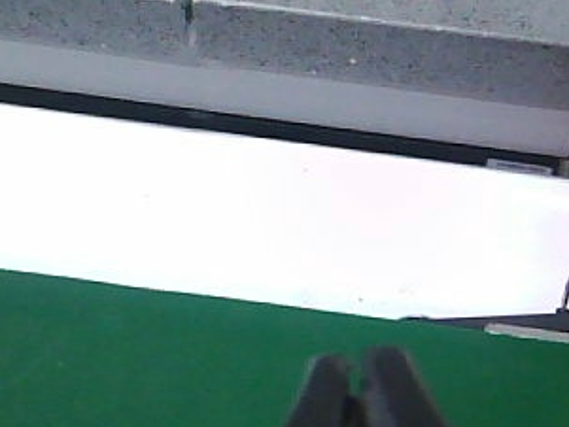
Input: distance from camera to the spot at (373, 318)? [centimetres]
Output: 36.7 centimetres
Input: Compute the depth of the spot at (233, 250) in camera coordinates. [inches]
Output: 19.6 inches
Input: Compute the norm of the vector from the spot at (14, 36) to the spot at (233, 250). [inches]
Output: 7.5 inches
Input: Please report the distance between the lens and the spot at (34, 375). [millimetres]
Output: 355 millimetres
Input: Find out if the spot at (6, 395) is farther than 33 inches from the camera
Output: no
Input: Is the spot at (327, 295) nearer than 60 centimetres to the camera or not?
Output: yes
